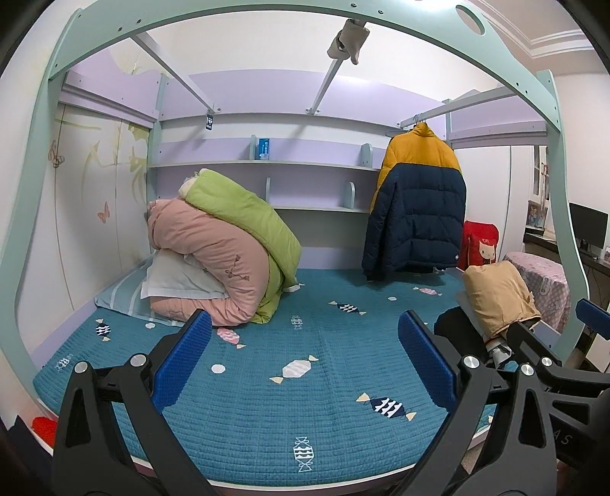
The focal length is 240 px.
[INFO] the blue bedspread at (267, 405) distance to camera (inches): 18.8
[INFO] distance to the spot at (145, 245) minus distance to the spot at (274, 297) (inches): 8.1
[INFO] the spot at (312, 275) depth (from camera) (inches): 51.6
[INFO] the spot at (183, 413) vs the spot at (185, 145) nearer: spot at (183, 413)
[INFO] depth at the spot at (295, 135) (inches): 47.1
